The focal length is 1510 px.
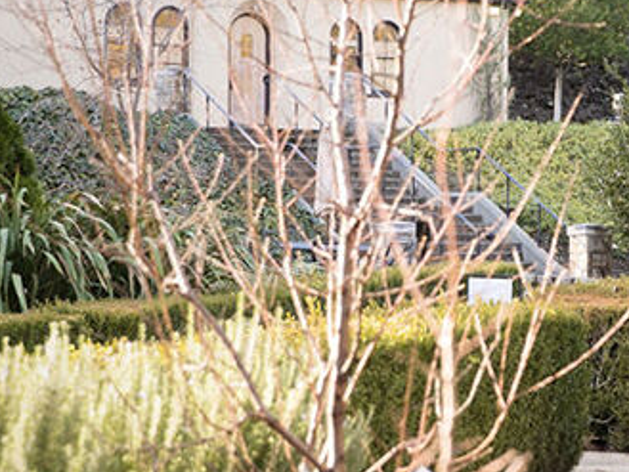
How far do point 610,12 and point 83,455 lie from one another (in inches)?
1384

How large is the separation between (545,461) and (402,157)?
56.6ft

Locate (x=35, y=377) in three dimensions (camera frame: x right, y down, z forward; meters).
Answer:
(-0.89, 0.45, 4.96)

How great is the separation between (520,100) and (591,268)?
23.9 m

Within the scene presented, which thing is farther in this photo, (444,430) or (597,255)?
(597,255)

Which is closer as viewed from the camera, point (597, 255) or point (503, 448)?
point (503, 448)

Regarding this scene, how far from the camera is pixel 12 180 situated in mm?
11842

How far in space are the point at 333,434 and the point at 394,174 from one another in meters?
22.4

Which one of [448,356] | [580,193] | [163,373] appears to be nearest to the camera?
[448,356]

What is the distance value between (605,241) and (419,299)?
51.5ft

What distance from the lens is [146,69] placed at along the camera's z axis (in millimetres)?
4421

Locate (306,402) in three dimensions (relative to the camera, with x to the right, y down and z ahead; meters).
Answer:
(-0.03, 0.64, 5.82)

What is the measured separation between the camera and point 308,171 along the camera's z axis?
26368 mm

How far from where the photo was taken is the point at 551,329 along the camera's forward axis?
31.3ft

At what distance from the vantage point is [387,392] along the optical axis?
763 centimetres

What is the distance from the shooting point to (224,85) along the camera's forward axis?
31079 mm

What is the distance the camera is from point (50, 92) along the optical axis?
2551cm

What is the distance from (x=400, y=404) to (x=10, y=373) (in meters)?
2.94

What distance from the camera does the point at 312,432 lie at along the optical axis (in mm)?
4108

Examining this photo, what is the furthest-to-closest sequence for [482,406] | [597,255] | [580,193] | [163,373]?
[580,193], [597,255], [482,406], [163,373]

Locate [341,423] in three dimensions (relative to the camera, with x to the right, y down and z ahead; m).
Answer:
(0.08, 0.52, 4.17)

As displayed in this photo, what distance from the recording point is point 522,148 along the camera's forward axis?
29318 mm

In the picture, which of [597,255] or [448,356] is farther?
[597,255]
